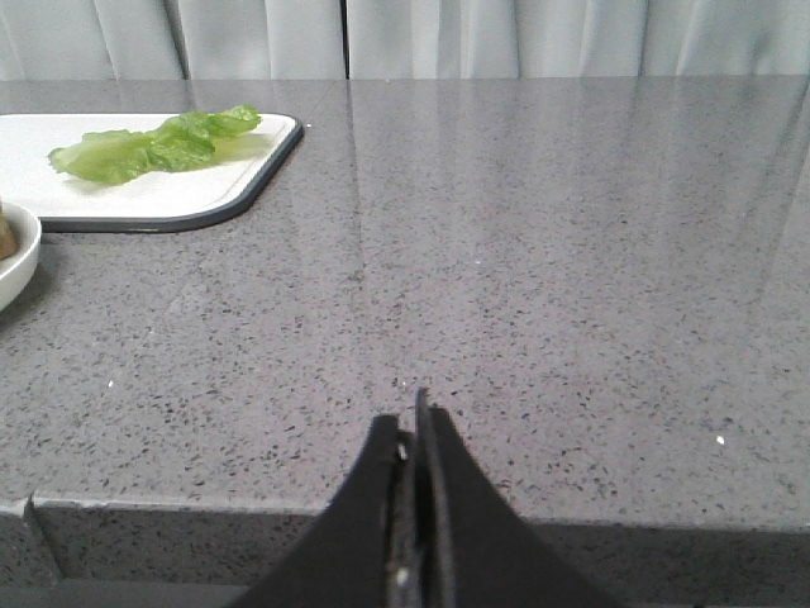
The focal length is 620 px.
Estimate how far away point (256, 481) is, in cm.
20.1
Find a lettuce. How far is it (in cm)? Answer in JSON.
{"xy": [158, 142], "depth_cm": 45.2}
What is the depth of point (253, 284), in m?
0.313
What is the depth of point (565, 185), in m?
0.424
